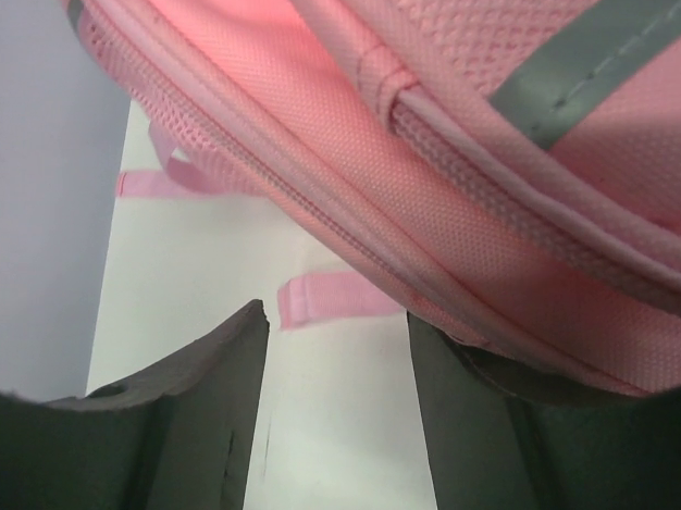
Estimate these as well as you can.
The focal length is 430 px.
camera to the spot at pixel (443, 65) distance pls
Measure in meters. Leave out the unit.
0.066
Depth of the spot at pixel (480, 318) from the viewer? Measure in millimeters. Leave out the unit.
80
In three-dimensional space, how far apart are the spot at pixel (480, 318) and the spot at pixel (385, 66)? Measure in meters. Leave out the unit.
0.048
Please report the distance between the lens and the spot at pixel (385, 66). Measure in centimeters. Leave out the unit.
6.8
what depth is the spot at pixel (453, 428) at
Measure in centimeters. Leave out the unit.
9.3
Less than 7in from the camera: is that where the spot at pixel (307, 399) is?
Nope
